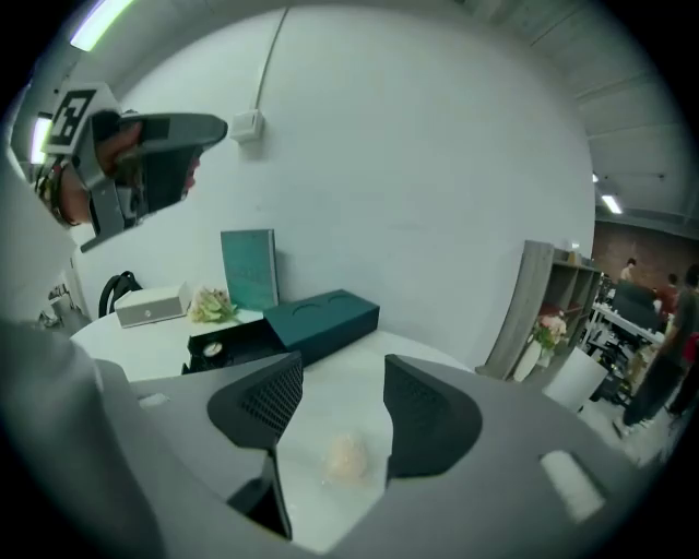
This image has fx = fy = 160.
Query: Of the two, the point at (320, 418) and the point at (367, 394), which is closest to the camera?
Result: point at (320, 418)
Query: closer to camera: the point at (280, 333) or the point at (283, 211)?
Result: point at (280, 333)
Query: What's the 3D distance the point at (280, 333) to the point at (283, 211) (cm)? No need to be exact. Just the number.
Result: 33
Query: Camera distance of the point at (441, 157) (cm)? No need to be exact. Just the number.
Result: 39
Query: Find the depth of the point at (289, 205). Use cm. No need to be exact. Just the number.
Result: 43
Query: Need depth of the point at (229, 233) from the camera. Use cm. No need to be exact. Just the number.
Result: 40
